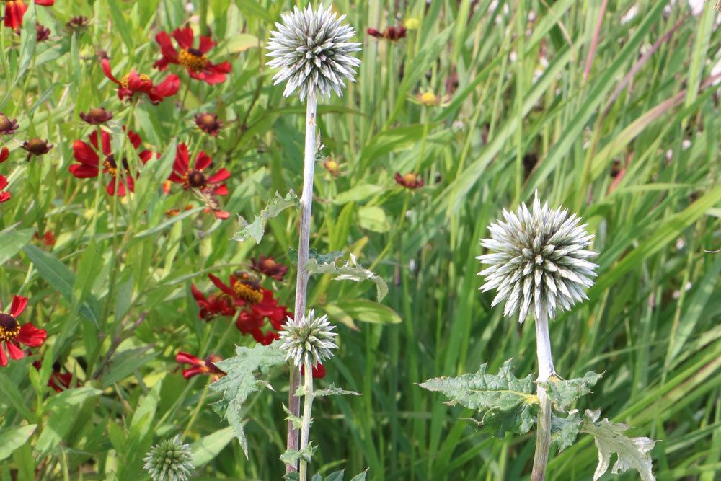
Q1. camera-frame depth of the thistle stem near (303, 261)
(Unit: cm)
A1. 65.9 cm

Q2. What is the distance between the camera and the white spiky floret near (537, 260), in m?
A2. 0.599 m

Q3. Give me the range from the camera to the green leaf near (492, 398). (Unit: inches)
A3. 23.9 in

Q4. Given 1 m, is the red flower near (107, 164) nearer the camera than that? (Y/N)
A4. Y

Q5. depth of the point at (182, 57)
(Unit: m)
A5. 0.912 m

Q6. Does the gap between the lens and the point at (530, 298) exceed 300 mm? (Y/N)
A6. Y

